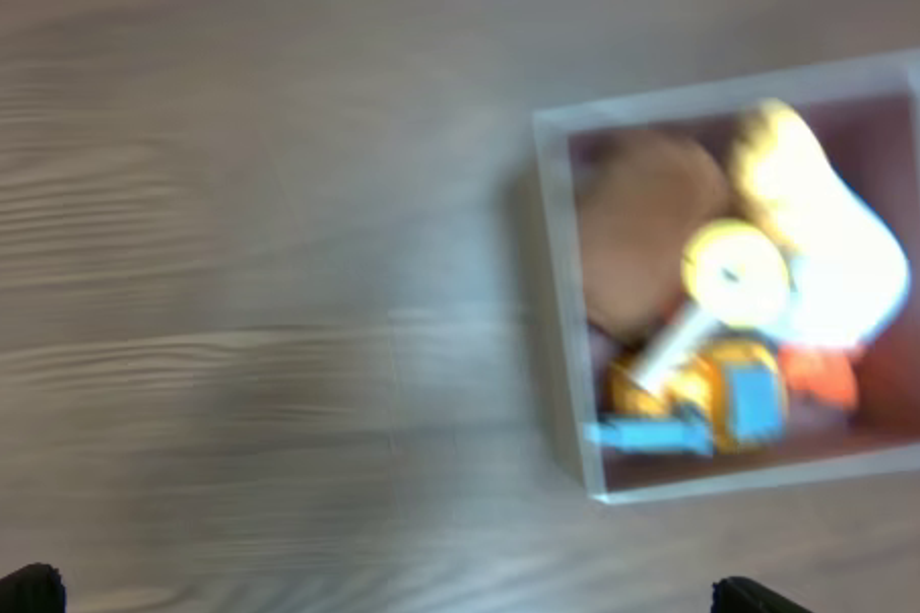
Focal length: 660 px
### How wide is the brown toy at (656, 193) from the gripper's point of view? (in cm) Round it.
6cm

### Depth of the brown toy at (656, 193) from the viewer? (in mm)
337mm

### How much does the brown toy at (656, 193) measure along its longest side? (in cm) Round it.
10cm

